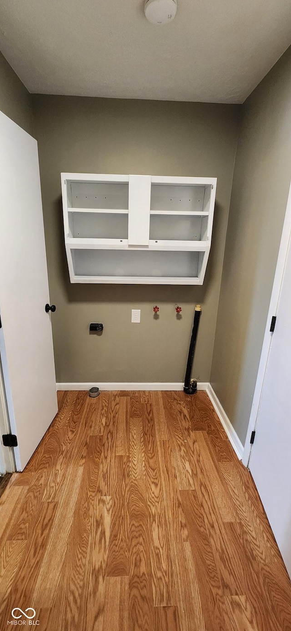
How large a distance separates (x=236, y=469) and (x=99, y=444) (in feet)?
3.14

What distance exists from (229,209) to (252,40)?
0.98 meters

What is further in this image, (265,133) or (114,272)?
(114,272)

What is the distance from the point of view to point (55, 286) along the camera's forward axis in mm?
2288

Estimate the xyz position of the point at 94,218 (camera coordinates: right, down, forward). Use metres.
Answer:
(-0.39, -0.75, 2.07)

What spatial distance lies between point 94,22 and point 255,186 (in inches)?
46.4

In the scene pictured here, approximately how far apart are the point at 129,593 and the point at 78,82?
2.76m

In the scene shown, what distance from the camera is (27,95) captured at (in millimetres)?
1834

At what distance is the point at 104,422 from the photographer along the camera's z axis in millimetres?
2176

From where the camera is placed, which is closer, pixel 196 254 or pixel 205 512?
pixel 205 512

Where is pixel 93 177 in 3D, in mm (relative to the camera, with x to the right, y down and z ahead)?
(-351, -941, 1826)

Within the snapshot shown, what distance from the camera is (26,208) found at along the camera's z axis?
159cm

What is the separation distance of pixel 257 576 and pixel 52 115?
9.67 feet

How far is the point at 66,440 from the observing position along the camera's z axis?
198cm

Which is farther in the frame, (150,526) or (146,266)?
(146,266)

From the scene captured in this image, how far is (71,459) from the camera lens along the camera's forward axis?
5.95 ft

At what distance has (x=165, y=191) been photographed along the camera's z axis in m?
2.04

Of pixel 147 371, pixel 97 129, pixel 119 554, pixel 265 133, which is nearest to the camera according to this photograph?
pixel 119 554

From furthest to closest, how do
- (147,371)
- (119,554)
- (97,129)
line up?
(147,371) > (97,129) > (119,554)

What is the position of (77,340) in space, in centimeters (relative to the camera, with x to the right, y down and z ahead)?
(-62, 23, 244)

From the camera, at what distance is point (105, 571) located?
3.98 ft

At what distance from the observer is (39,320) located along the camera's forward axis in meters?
1.80

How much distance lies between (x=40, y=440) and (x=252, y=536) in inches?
57.0
